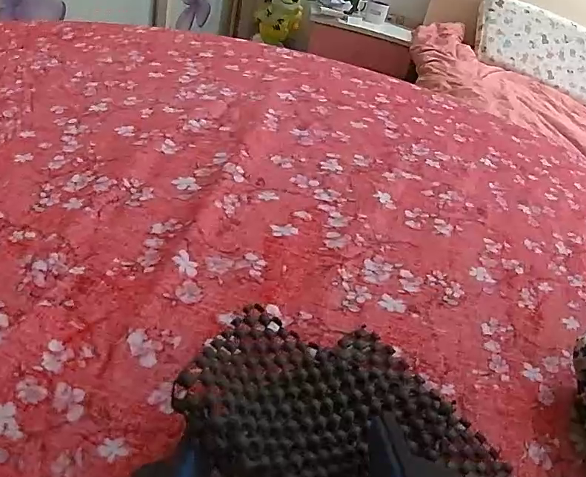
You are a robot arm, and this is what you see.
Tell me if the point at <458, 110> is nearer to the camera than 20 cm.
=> No.
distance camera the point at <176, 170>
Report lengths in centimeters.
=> Approx. 21.4 cm.
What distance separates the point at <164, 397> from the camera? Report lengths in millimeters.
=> Approx. 125 mm.
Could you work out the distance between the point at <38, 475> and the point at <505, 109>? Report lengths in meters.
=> Approx. 1.451 m.
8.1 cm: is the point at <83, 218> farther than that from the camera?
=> Yes.
